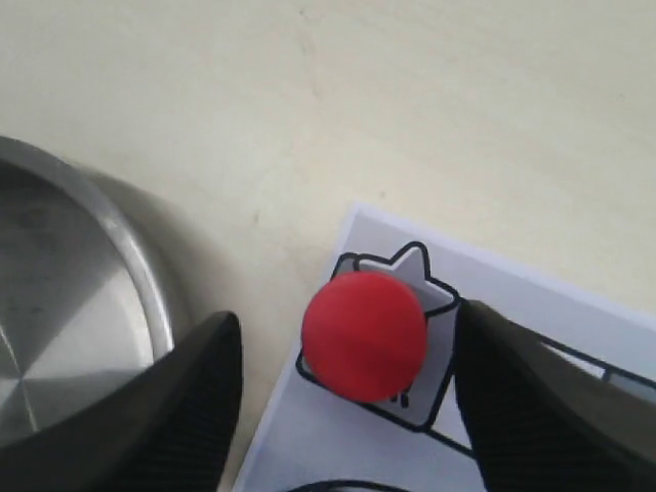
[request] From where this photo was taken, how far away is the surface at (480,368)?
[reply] 9.7 centimetres.
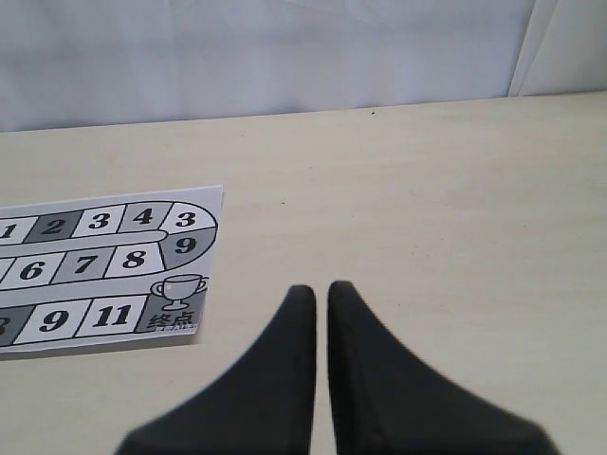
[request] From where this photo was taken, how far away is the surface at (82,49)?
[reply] 62.9 centimetres.
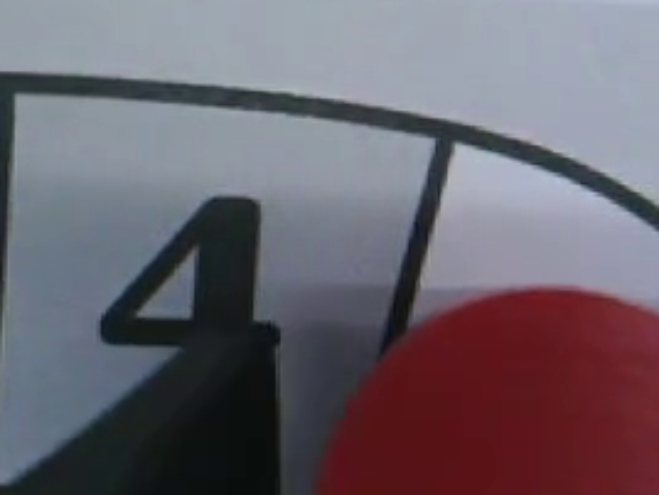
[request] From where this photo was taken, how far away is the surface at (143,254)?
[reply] 14.6 centimetres.
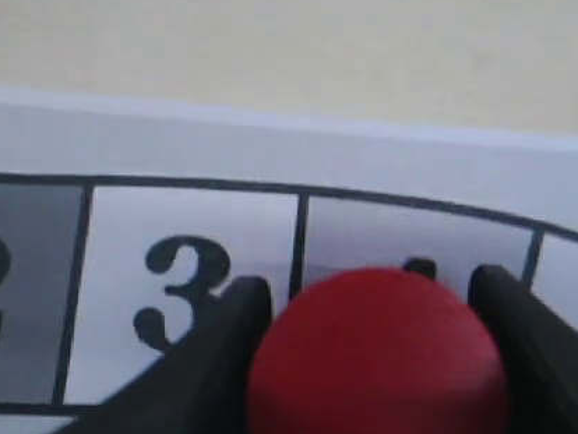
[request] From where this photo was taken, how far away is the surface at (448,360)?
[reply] 8.8 centimetres.
